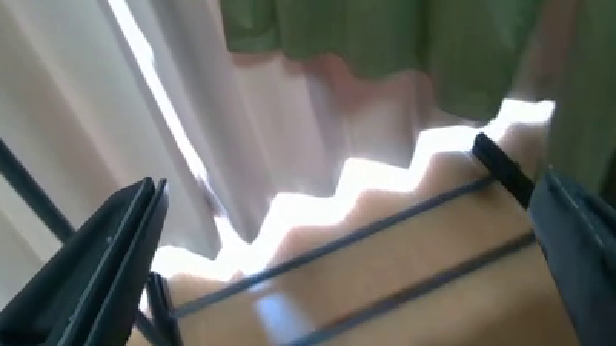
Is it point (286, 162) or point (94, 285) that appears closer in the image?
point (94, 285)

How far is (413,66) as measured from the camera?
661 millimetres

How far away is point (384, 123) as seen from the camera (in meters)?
0.97

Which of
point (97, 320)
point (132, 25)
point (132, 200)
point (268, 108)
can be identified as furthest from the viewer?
point (268, 108)

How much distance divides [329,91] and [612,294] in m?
0.77

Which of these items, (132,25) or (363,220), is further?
(363,220)

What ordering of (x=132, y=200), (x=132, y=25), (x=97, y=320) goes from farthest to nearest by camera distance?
(x=132, y=25), (x=132, y=200), (x=97, y=320)

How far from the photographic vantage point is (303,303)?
905 mm

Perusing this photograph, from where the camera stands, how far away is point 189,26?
69.3 cm

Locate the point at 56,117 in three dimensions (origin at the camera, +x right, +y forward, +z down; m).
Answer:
(-0.363, 0.734, -0.079)

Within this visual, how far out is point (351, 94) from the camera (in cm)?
91.6

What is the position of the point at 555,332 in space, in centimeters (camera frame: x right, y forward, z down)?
(40.6, 80.5, 26.2)

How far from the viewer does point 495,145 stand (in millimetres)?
1053

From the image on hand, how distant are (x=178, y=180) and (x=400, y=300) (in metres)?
0.43

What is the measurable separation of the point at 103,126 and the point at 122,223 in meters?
0.69

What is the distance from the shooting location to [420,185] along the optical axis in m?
1.04

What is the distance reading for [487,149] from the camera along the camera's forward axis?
105.4 centimetres

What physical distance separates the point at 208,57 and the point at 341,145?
342mm

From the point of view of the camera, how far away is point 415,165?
3.514 feet

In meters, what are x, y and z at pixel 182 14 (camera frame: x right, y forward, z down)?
(-0.164, 0.674, -0.205)

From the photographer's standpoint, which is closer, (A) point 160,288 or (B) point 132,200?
(B) point 132,200

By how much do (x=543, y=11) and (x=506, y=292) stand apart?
1.621ft

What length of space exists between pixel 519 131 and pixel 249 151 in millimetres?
598
